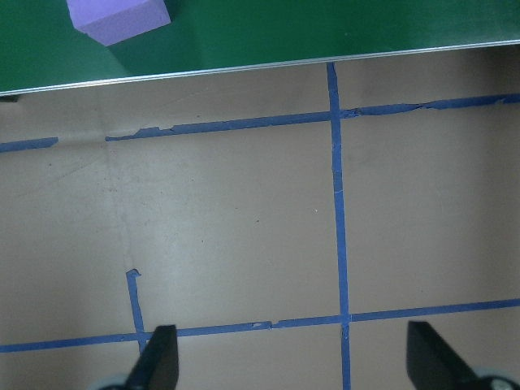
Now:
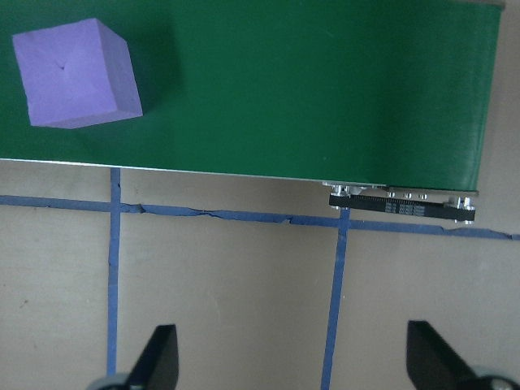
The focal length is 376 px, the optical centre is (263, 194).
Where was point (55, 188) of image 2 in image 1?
[276, 106]
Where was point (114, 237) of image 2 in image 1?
[337, 144]
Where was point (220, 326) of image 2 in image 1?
[443, 215]
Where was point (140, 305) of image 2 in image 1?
[365, 206]
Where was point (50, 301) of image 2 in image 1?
[281, 217]
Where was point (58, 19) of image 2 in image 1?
out of view
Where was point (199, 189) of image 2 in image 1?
[413, 83]
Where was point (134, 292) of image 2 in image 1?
[359, 195]
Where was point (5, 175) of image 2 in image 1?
[228, 101]
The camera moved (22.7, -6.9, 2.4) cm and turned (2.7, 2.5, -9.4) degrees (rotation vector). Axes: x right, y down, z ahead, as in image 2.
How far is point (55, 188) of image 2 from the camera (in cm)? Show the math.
In image 1: (276, 106)
Lens distortion: small
Without the rotation = (276, 106) rotated by (-2.7, -2.5, 9.4) degrees = (272, 126)
Disparity in x = 272 - 55 = 217 px
Pixels from centre = 272 - 263 = 9 px
Depth = (focal length × move right - pixels from centre × move ahead) / disparity = (376 × 22.7 - 9 × 2.4) / 217 = (8535.2 - 21.6) / 217 = 8513.6 / 217 = 39.2 cm
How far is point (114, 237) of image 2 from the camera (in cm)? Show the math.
In image 1: (337, 144)
Lens distortion: small
Without the rotation = (337, 144) rotated by (-2.7, -2.5, 9.4) degrees = (325, 173)
Disparity in x = 325 - 114 = 211 px
Pixels from centre = 325 - 263 = 62 px
Depth = (focal length × move right - pixels from centre × move ahead) / disparity = (376 × 22.7 - 62 × 2.4) / 211 = (8535.2 - 148.8) / 211 = 8386.4 / 211 = 39.7 cm
